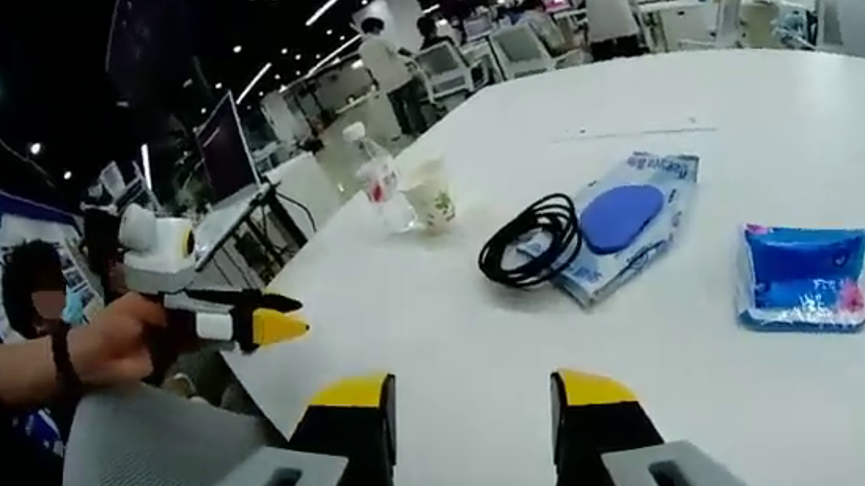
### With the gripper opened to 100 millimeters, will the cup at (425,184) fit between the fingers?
yes

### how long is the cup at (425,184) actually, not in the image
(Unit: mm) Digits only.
94

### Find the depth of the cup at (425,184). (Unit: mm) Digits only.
402

